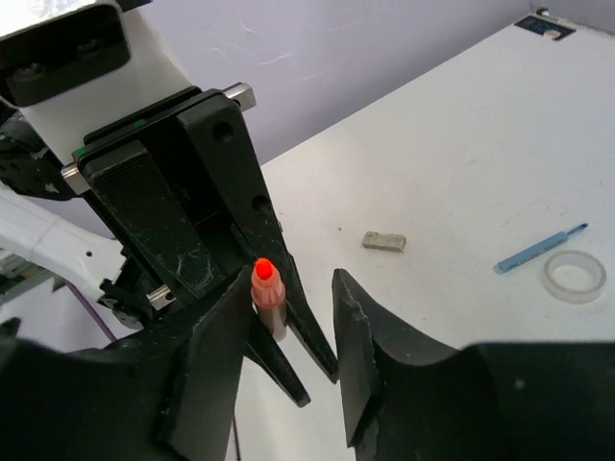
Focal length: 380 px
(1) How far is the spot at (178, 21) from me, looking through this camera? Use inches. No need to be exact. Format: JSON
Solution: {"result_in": 23}
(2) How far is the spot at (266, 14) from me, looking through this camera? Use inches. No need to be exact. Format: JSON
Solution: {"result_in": 24}
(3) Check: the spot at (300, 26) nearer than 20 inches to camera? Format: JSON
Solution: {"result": false}
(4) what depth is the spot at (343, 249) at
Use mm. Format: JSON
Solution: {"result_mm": 522}
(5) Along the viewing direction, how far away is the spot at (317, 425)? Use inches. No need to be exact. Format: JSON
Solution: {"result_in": 15}
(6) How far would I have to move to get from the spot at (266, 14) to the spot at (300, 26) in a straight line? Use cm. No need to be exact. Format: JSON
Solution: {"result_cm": 6}
